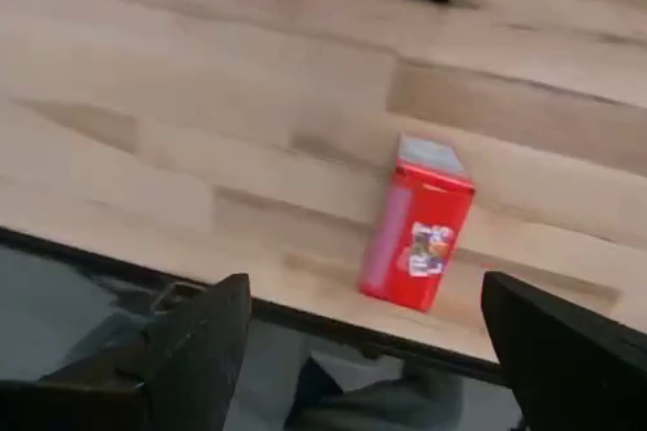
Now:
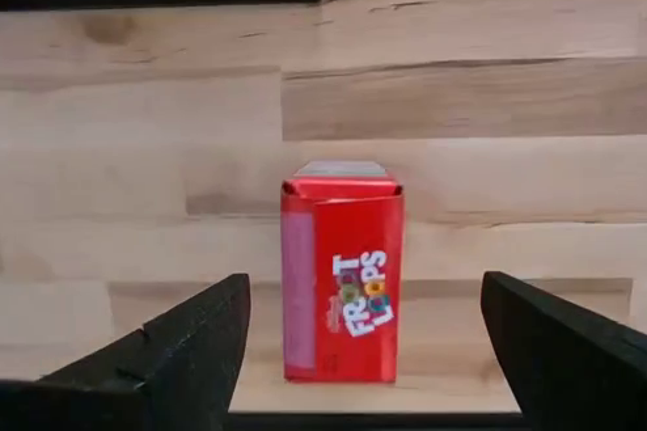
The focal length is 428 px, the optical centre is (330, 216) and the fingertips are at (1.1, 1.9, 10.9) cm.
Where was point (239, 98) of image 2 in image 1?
[357, 68]
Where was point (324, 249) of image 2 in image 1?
[411, 216]
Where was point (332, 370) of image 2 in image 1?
[390, 293]
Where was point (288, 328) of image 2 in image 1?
[371, 259]
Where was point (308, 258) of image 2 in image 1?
[399, 219]
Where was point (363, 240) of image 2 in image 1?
[439, 218]
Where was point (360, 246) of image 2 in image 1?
[435, 221]
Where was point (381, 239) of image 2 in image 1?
[451, 220]
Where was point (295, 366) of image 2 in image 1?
[368, 284]
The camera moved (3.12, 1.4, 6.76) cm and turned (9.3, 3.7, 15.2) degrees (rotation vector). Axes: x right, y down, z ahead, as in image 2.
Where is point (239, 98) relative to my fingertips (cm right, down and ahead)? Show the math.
Same point in image 1: (357, 68)
Lens distortion: small
With the camera's turn undone = (357, 68) rotated by (-9.3, -3.7, -15.2) degrees = (300, 143)
Disparity in x = 300 - 239 = 61 px
Pixels from centre = 300 - 330 = -30 px
Depth = (focal length × move right - pixels from centre × move ahead) / disparity = (428 × 3.12 - (-30) × 6.76) / 61 = (1335.36 - (-202.8)) / 61 = 1538.16 / 61 = 25.2 cm
Right of the camera = (x - centre x) × depth / focal length = (239 - 330) × 25.2 / 428 = -5.4 cm
Down from the camera = (y - centre y) × depth / focal length = (98 - 216) × 25.2 / 428 = -6.9 cm
Offset = (right, down, depth) - fingertips = (-5.4, -6.9, 25.2) - (1.1, 1.9, 10.9) = (-6.5, -8.8, 14.3) cm
Is that point where the fingertips would close? no
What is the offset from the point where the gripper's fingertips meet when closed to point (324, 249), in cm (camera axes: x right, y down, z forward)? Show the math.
Same point in image 1: (411, 216)
Lens distortion: small
With the camera's turn undone = (411, 216) rotated by (-9.3, -3.7, -15.2) degrees = (390, 267)
Disparity in x = 390 - 324 = 66 px
Pixels from centre = 390 - 330 = 60 px
Depth = (focal length × move right - pixels from centre × move ahead) / disparity = (428 × 3.12 - 60 × 6.76) / 66 = (1335.36 - 405.6) / 66 = 929.76 / 66 = 14.1 cm
Right of the camera = (x - centre x) × depth / focal length = (324 - 330) × 14.1 / 428 = -0.2 cm
Down from the camera = (y - centre y) × depth / focal length = (249 - 216) × 14.1 / 428 = 1.1 cm
Offset = (right, down, depth) - fingertips = (-0.2, 1.1, 14.1) - (1.1, 1.9, 10.9) = (-1.3, -0.8, 3.2) cm
Is that point where the fingertips would close? no
